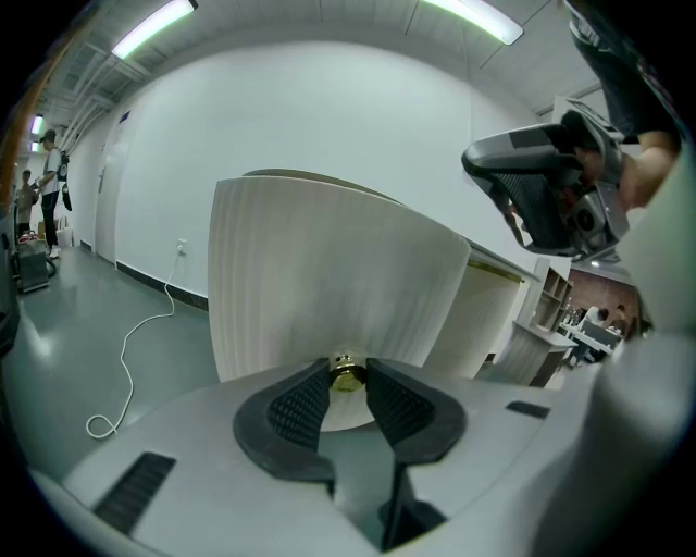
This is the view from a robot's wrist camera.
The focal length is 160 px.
What's the camera depth reading for point (227, 160)?
A. 76.5 cm B. 120.3 cm
Answer: A.
I want the one farther from the camera, point (196, 289) or point (326, 153).
A. point (326, 153) B. point (196, 289)
Answer: B.
Looking at this photo, what's the depth of point (439, 219)?
A. 46.4 cm B. 87.9 cm
Answer: B.
Find the distance between point (362, 149) and the camera.
A. 78.1 cm B. 38.0 cm C. 54.5 cm
Answer: A.
If you measured straight from point (439, 219) to point (362, 149) with a ruler, what would you get?
A. 106.5 cm B. 60.5 cm
Answer: B.
